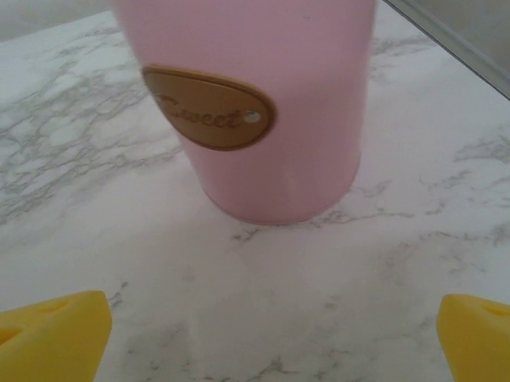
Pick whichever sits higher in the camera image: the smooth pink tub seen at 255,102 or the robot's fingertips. The smooth pink tub seen at 255,102
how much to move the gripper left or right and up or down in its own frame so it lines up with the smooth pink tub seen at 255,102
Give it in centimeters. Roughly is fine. 1 centimeter left; 5 centimeters up
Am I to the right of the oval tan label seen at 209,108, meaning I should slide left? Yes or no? Yes
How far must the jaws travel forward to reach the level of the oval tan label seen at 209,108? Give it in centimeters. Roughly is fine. 5 centimeters
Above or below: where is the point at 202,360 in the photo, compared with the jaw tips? Below
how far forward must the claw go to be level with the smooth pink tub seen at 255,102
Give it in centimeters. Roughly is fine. 5 centimeters
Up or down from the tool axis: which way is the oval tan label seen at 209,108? Up
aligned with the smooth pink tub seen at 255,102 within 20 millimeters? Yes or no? No
